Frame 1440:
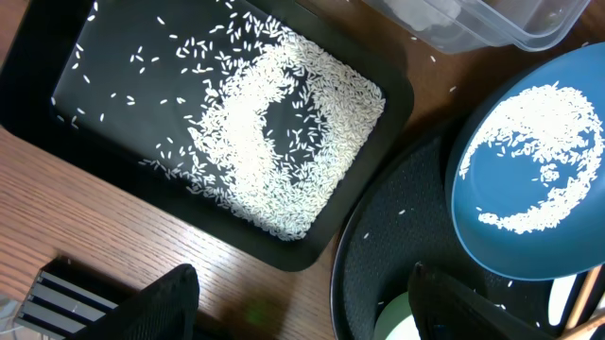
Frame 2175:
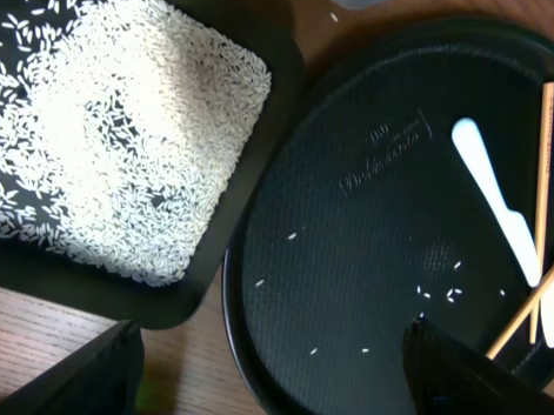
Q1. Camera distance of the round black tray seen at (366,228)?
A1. 29.0 cm

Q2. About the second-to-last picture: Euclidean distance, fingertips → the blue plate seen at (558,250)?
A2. 31.9 cm

